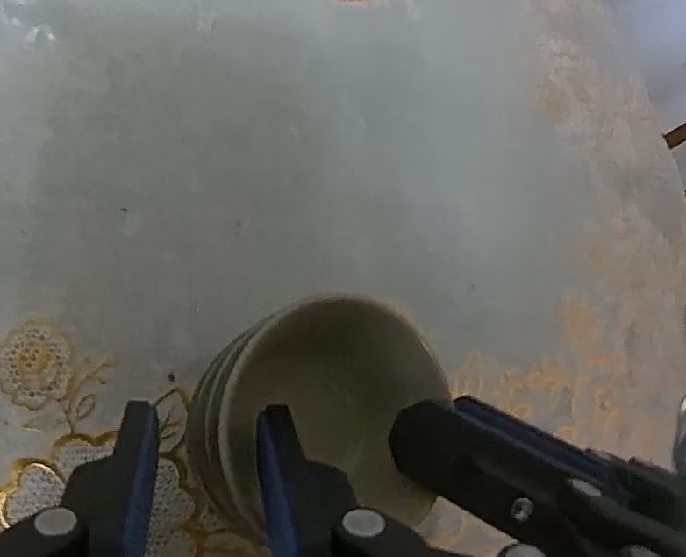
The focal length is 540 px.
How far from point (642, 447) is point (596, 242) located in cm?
11.3

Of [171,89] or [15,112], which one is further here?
[171,89]

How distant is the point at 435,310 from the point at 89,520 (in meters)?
0.152

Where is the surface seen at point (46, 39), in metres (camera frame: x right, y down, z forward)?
(-0.102, -0.088, 0.158)

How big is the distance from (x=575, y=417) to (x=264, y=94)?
19.6 centimetres

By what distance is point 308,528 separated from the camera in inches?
3.12

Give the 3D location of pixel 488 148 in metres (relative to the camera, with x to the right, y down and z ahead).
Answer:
(0.071, -0.060, 0.246)

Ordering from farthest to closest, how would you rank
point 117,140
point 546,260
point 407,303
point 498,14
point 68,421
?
point 498,14 → point 546,260 → point 407,303 → point 117,140 → point 68,421

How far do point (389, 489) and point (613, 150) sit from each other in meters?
0.279

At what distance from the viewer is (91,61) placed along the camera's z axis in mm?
164

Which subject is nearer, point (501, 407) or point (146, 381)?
point (146, 381)

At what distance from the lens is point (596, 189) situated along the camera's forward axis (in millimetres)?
286

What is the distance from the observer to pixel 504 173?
0.246 m

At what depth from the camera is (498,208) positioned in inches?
9.32

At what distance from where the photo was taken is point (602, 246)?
0.895 ft

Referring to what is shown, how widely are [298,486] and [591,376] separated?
20.2cm

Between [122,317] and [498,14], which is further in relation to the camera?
[498,14]

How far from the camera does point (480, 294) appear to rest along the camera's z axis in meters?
0.217

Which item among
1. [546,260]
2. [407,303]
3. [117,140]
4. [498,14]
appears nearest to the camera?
[117,140]

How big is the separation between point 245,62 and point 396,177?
0.074 metres

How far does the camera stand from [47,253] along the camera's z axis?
14.2 cm

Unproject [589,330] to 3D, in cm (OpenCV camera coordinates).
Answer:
(12.6, 2.5, 24.9)

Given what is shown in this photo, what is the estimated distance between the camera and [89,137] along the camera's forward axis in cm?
15.7
